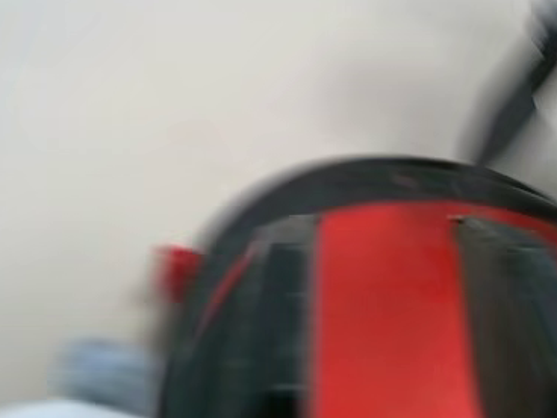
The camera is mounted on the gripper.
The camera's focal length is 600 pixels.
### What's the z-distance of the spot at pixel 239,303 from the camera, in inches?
3.1 in

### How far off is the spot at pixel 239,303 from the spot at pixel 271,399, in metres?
0.014 m

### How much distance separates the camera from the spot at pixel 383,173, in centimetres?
26.8 cm

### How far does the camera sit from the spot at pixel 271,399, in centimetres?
6.9 cm

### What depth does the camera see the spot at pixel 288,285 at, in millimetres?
80 mm

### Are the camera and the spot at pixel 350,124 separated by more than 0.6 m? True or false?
False

